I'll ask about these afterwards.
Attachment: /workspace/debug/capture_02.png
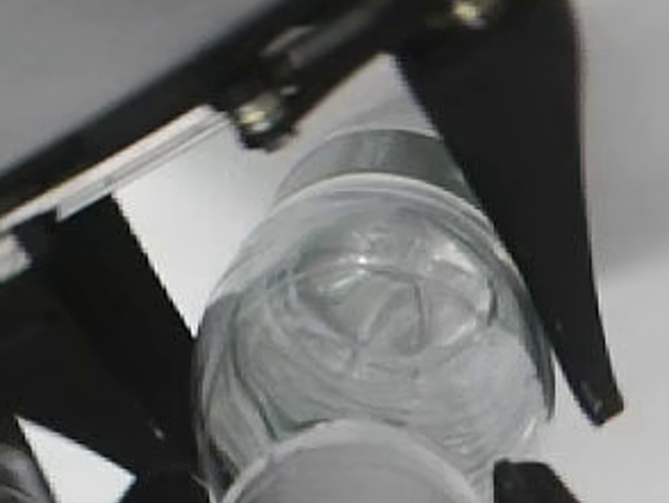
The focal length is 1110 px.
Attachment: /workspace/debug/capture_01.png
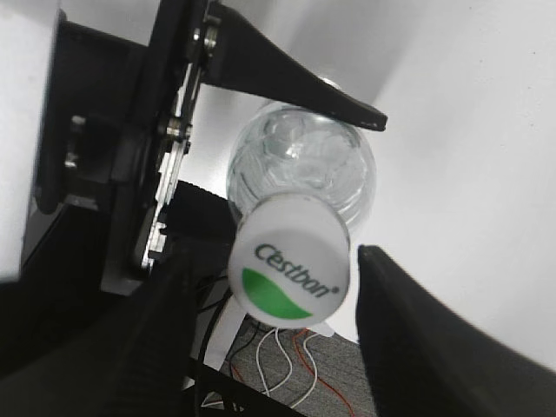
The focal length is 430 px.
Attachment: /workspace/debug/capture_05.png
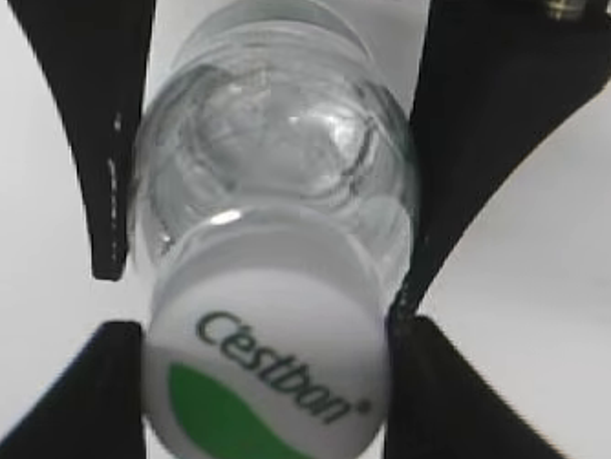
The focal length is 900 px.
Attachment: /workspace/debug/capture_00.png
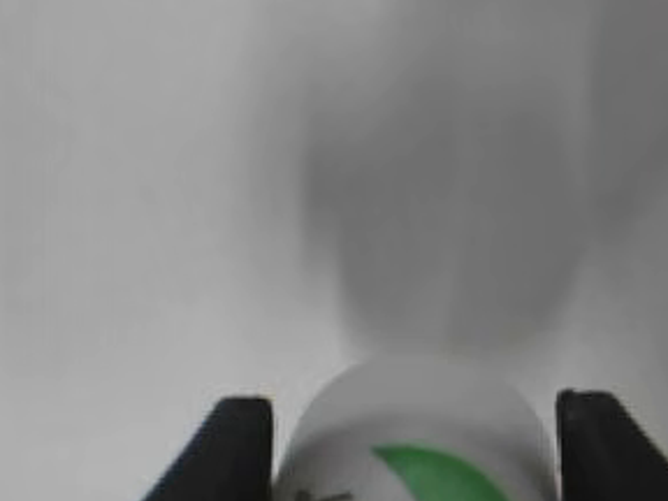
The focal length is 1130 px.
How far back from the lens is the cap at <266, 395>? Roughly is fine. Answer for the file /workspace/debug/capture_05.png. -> about 104 mm
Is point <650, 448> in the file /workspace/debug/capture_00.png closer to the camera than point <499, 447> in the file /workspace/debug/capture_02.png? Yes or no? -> yes
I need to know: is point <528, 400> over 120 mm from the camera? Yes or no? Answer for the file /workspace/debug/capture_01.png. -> no
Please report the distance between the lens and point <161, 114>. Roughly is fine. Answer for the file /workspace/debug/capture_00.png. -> about 145 mm
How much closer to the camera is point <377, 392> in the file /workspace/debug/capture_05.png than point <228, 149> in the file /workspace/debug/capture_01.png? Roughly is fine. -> 167 mm
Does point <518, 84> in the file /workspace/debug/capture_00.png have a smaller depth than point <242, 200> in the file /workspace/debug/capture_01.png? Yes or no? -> yes
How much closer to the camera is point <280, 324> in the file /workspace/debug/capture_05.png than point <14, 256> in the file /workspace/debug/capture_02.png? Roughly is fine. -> 48 mm
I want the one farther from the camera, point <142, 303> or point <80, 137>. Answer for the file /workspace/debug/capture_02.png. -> point <142, 303>
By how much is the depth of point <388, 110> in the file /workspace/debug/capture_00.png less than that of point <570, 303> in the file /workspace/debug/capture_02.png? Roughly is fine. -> 23 mm
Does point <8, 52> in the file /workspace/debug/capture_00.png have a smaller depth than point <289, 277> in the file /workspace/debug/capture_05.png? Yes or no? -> no
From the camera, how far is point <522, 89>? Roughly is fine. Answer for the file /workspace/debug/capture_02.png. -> about 150 mm
